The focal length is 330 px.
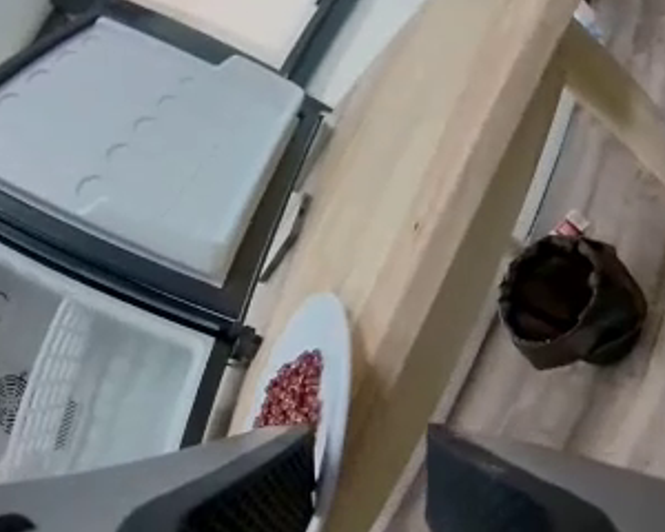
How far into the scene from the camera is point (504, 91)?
0.114 meters

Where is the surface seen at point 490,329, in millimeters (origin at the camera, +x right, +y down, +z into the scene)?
(482, 196, 944)

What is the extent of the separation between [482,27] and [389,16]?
126.6 cm

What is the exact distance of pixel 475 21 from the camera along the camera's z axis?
0.164 metres

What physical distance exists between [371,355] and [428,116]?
5.21 inches

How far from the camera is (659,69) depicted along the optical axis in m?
0.629

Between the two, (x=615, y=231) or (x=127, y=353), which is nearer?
(x=127, y=353)

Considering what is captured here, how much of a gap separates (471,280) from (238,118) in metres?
0.448

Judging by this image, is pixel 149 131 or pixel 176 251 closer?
pixel 176 251

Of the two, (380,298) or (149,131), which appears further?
(149,131)

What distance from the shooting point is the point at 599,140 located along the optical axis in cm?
80.9

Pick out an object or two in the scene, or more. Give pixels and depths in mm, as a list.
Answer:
- dark bag (570, 300): 614 mm

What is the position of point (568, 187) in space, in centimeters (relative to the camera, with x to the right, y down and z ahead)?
(72.5, -24.7, 87.1)

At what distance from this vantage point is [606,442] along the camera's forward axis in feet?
1.739

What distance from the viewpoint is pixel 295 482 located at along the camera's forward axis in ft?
0.322

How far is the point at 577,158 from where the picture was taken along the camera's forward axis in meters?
0.868

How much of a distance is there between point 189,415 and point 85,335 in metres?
0.284

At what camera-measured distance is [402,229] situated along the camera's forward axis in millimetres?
147
